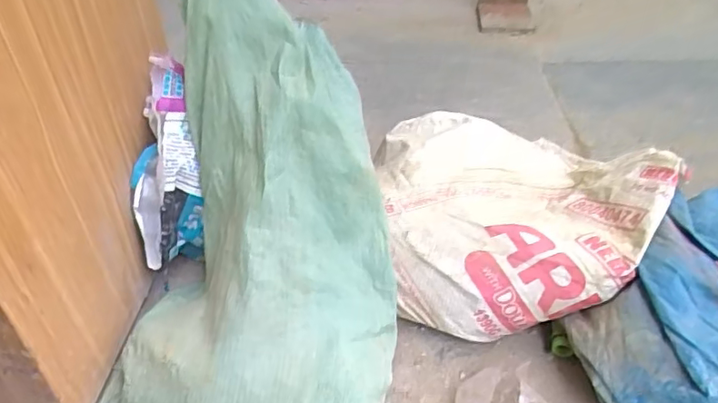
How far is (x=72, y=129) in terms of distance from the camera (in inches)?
26.58

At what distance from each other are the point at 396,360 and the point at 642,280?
308 millimetres

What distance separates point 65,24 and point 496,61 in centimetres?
91.6

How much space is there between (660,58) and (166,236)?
1035 mm

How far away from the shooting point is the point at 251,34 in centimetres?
73.6

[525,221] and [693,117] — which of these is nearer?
[525,221]

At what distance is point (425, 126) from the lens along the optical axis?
0.930 metres

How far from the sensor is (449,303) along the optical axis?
74.0 centimetres

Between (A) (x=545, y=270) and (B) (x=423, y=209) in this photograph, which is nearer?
(A) (x=545, y=270)

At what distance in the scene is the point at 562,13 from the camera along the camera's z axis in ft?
4.858

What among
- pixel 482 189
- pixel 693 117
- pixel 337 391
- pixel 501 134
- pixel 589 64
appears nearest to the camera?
pixel 337 391

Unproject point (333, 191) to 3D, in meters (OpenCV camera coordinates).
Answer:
(-0.032, -0.012, 0.732)

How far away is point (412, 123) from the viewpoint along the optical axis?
94.9cm

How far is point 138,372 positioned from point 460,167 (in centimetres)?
50.8

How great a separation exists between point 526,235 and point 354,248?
21.8cm

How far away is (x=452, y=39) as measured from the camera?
4.723ft

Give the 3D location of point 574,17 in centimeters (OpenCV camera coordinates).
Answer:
(52.9, -45.1, 143.9)

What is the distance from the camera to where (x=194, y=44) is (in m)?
0.722

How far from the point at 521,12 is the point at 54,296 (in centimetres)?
123.5

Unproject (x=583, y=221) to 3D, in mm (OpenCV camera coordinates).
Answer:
(298, 27, 781)

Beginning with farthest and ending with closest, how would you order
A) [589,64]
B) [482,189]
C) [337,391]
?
[589,64] > [482,189] > [337,391]

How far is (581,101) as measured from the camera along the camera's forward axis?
1210mm

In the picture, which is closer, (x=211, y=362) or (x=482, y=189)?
(x=211, y=362)
